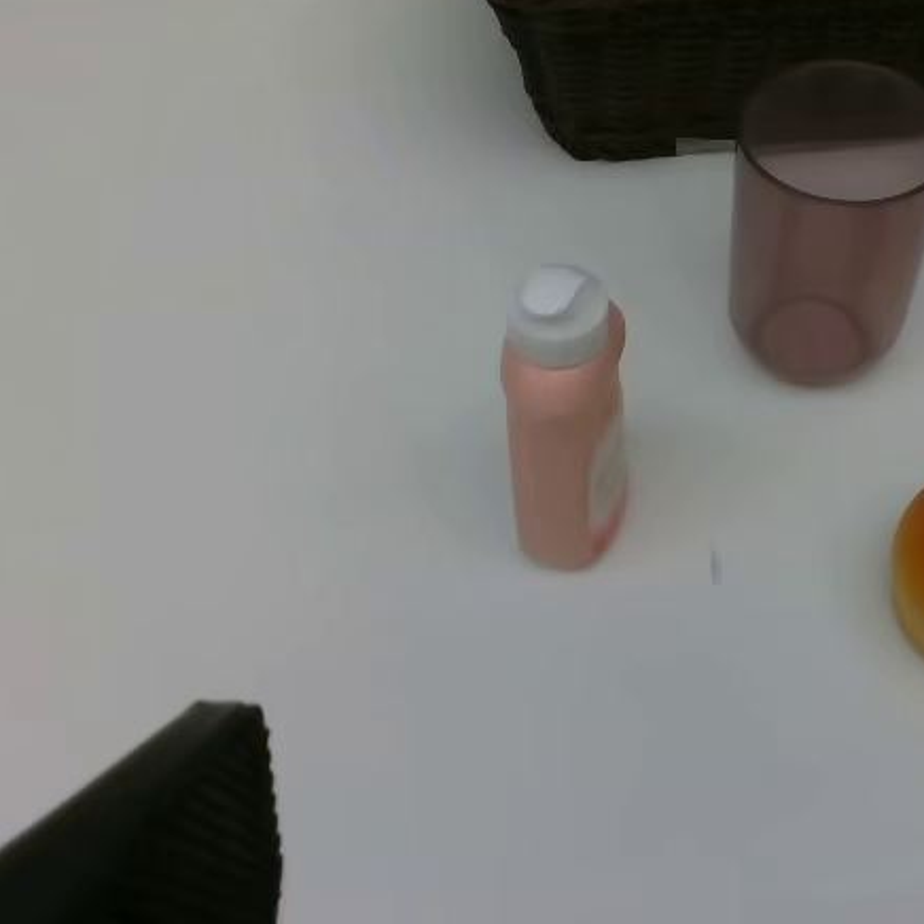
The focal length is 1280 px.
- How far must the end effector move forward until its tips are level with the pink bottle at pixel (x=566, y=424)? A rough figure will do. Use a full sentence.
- The approach depth from the fingertips to the pink bottle at pixel (x=566, y=424) is about 0.22 m.
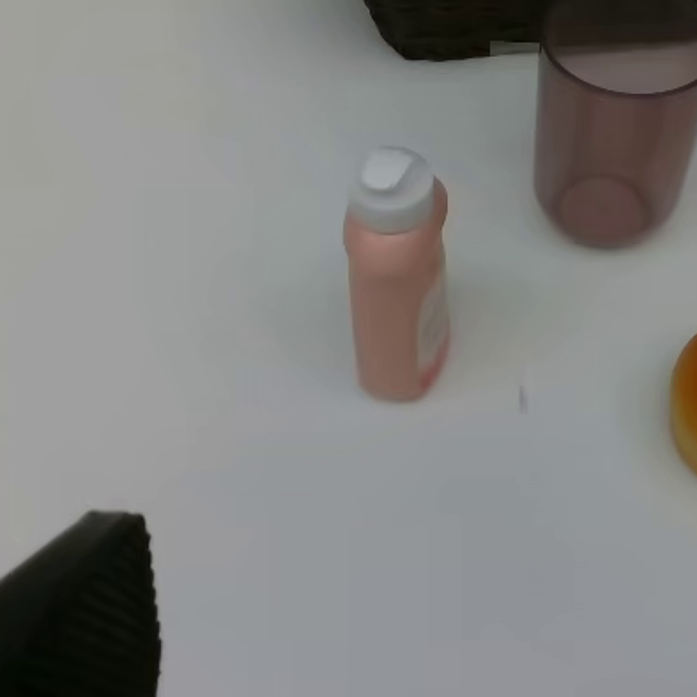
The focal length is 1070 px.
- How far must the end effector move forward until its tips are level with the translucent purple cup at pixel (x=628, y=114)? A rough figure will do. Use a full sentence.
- The approach depth from the fingertips to the translucent purple cup at pixel (x=628, y=114) is about 0.28 m.
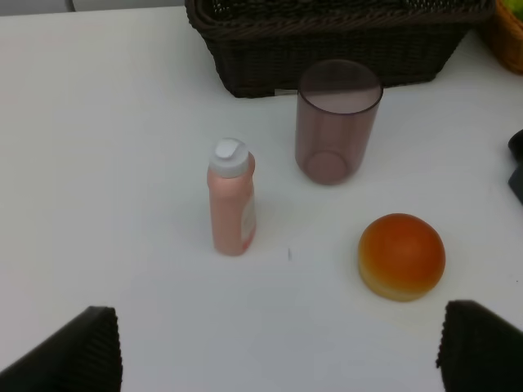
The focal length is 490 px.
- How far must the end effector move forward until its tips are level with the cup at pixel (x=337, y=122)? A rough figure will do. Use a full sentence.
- The approach depth from the fingertips to the cup at pixel (x=337, y=122) is about 0.27 m.
